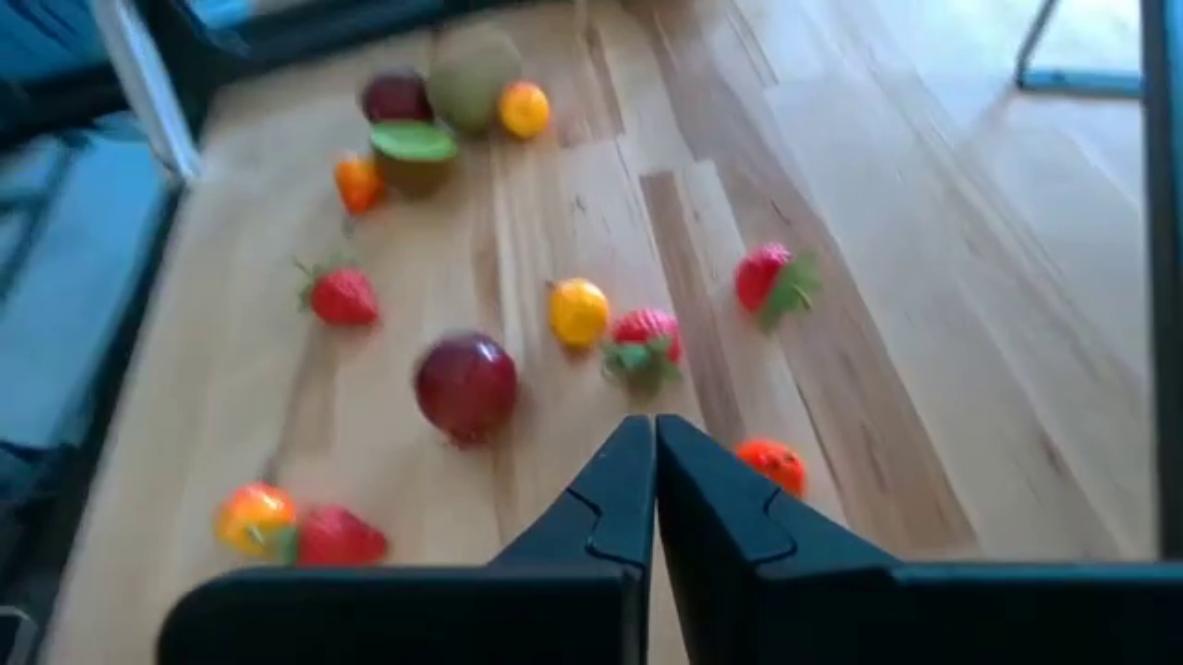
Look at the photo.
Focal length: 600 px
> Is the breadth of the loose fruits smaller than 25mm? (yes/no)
No
